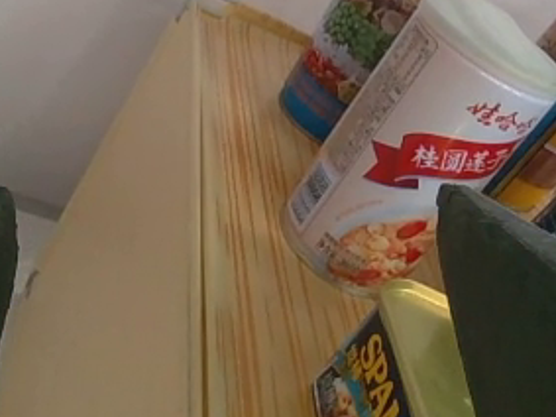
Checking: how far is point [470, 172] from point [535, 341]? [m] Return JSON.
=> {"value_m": 0.20}
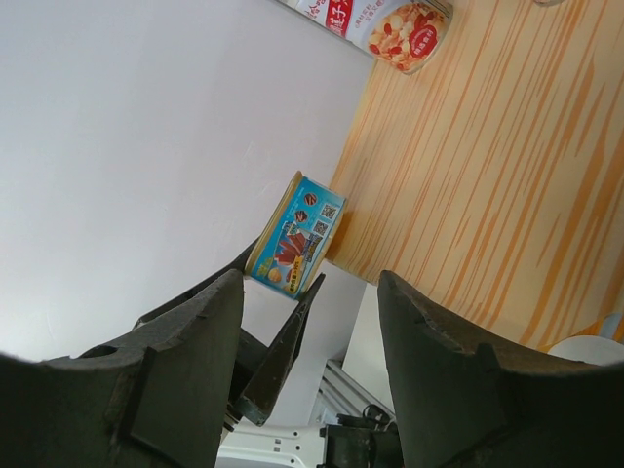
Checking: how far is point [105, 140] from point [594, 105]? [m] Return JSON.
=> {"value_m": 0.76}
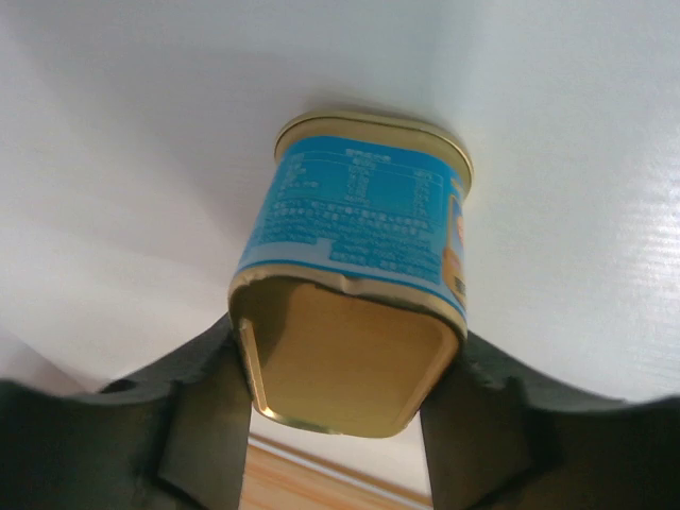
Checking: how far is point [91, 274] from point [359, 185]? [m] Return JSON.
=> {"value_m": 0.22}
